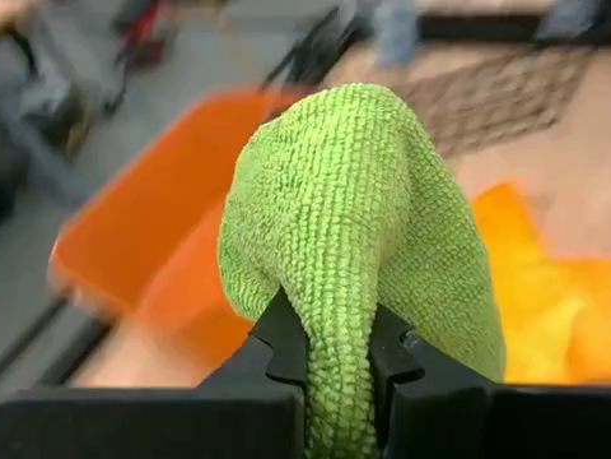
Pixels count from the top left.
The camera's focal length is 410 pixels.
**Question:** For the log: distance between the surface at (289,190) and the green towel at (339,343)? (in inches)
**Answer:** That's roughly 1.6 inches.

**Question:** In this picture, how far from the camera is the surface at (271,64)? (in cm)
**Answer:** About 255.4 centimetres.

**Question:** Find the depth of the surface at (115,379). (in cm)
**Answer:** Roughly 38.7 centimetres.

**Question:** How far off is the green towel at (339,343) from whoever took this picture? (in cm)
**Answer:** 7.4 centimetres.

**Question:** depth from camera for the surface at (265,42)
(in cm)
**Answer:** Maybe 278.6 centimetres.

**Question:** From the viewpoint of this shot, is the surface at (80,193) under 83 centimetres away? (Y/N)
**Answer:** N.

